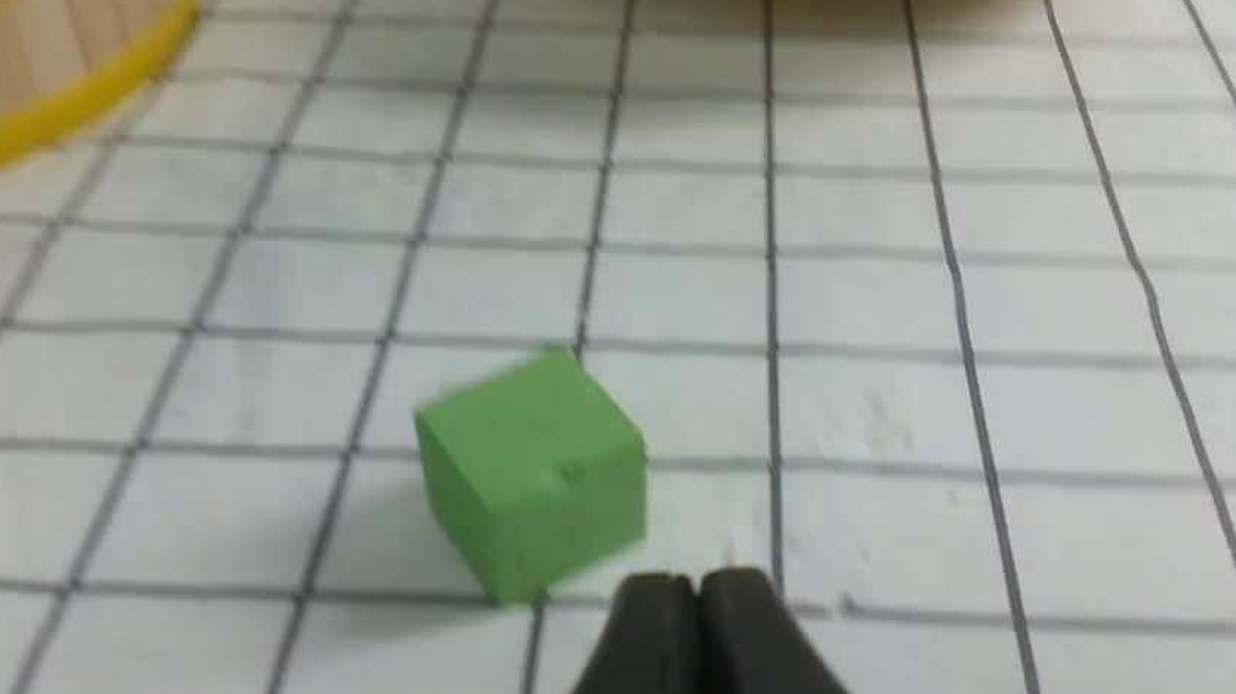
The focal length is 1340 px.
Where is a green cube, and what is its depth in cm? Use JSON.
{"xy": [536, 475], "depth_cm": 25.3}
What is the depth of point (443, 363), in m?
0.328
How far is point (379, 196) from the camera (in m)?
0.380
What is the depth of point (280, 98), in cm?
41.9
